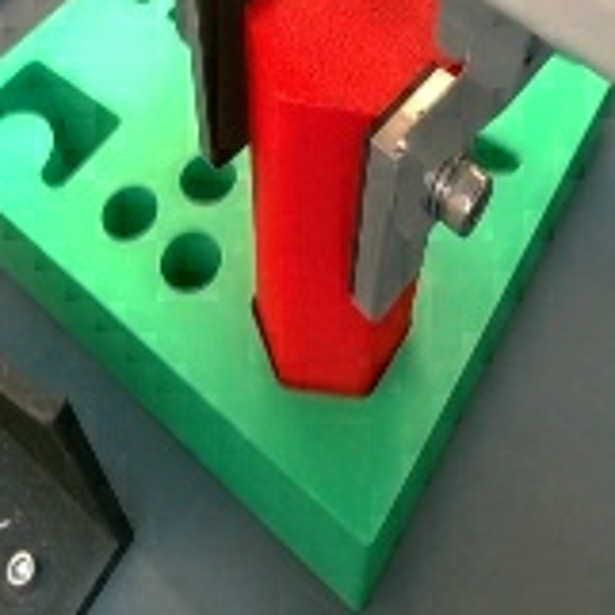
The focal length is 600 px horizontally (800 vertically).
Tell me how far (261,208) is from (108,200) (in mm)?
102

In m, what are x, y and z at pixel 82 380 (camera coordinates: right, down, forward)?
(-0.095, 0.023, 0.245)

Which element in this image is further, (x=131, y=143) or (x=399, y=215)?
(x=131, y=143)

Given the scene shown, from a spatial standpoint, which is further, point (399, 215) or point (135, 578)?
point (135, 578)

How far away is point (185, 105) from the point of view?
0.255m

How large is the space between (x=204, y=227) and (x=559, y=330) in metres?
0.153

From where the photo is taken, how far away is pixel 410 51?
0.133 metres

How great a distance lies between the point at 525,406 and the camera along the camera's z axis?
9.53 inches

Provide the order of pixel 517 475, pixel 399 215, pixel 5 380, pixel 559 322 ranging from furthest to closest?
pixel 559 322 → pixel 517 475 → pixel 5 380 → pixel 399 215

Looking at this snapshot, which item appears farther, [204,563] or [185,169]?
[185,169]

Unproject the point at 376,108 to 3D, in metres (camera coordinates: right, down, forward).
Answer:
(0.014, -0.031, 0.125)

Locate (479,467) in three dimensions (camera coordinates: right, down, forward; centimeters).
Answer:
(6.5, 4.6, 23.0)

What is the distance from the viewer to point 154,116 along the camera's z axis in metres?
0.252

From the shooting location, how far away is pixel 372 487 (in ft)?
0.575

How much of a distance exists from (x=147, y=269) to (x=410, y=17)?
0.382ft

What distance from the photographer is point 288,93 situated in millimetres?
126

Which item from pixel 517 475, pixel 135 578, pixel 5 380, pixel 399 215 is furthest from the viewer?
pixel 517 475

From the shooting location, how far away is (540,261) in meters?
0.276

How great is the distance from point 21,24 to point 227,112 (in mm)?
280

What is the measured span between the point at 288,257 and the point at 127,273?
8.5 centimetres

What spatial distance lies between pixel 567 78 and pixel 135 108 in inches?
7.27

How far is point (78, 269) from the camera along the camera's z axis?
21.3 cm

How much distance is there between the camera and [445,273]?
0.213m
